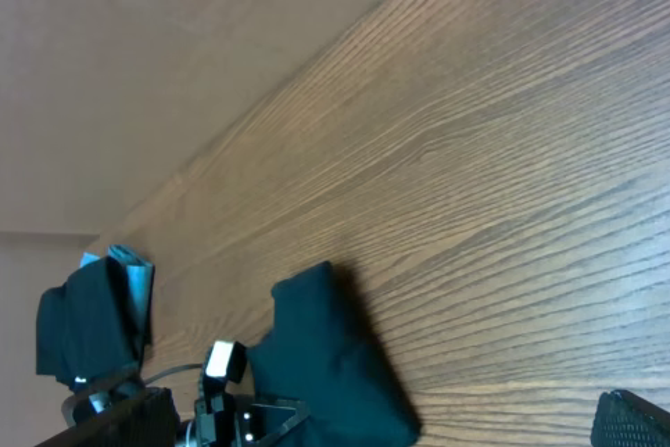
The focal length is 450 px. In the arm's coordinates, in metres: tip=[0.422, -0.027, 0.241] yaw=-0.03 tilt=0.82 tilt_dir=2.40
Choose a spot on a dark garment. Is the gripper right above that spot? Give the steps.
Dark garment: at (319, 365)
Going straight down, the gripper lands at: (632, 324)
Offset right in the image ≈ -0.255 m
Offset up in the image ≈ -0.051 m
Image right, in the arm's axes = (cos(yaw), sin(yaw)) = (cos(-0.03), sin(-0.03)) = (1.000, -0.030)
Image up, in the arm's axes = (-sin(yaw), cos(yaw)) = (0.030, 1.000)
Move = offset right · image right + offset up · image up = -0.255 · (1.000, -0.030) + (-0.051) · (0.030, 1.000) = (-0.257, -0.043) m
Target = tip + move = (0.422, -0.027) + (-0.257, -0.043) = (0.165, -0.070) m
Distance to move = √((-0.257)² + (-0.043)²) = 0.261 m
Lined up (within 0.02 m)? 0.261 ≥ 0.02, so no
